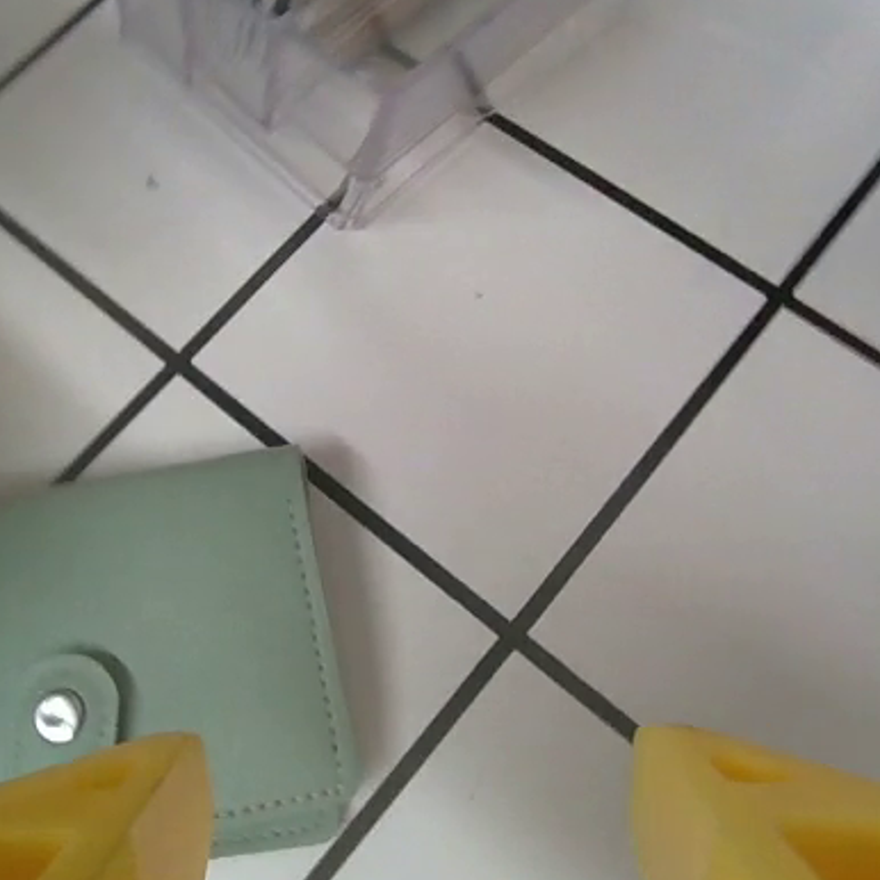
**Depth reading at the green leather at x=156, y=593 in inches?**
7.3 in

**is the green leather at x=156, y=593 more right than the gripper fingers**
no

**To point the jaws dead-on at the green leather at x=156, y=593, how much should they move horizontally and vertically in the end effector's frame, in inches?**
left 2.1 in / down 1.5 in

